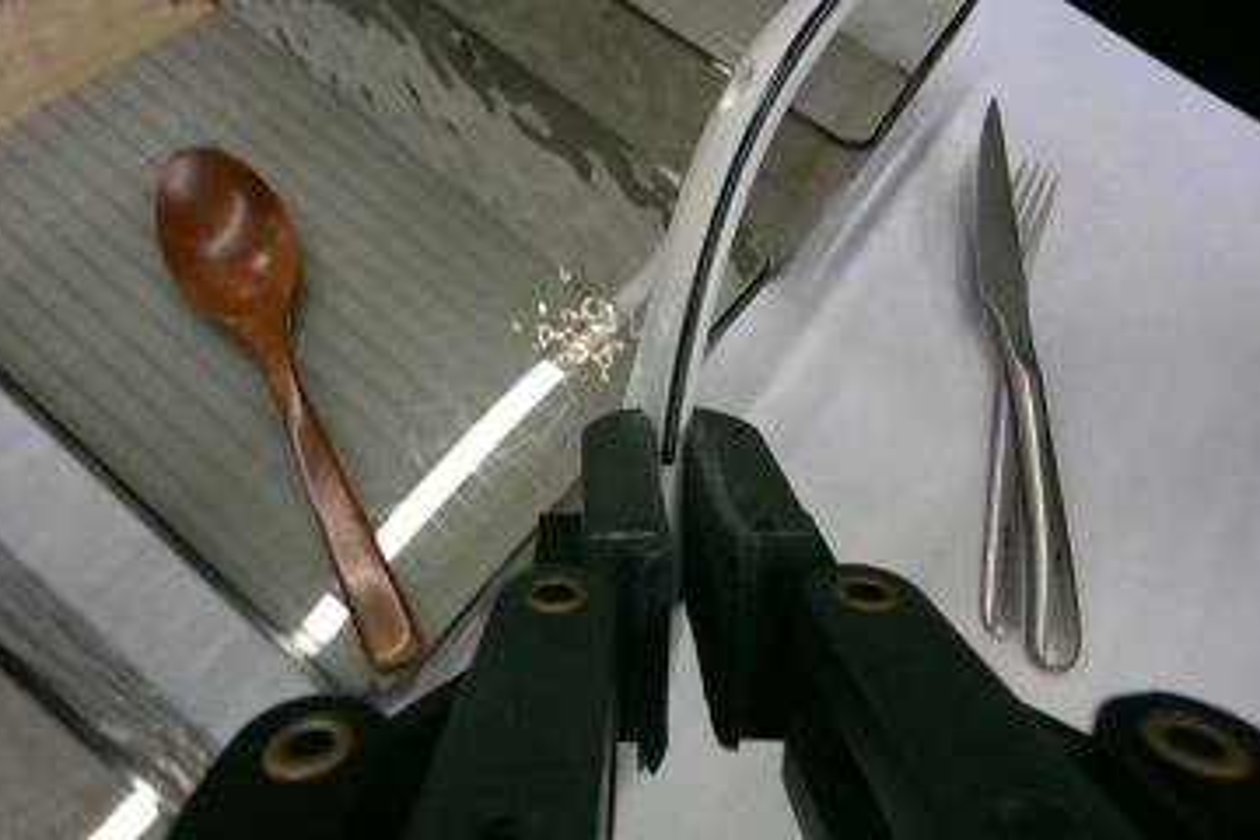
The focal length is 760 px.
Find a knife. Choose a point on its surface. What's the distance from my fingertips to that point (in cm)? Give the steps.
Where the fingertips would meet: at (666, 470), depth ≈ 11.4 cm
Knife: at (1051, 638), depth ≈ 25.4 cm
Ahead = object depth − fingertip depth = 25.4 − 11.4 = 14.0 cm
Right of the fingertips ≈ 14.2 cm
Down from the fingertips ≈ 6.6 cm
Straight-line distance = √(ahead² + right² + down²) = √(14.0² + 14.2² + 6.6²) = 21.0 cm
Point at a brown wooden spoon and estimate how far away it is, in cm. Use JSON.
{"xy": [229, 236], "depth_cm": 24.2}
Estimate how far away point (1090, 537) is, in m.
0.277
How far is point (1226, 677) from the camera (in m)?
0.264
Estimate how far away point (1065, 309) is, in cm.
31.7
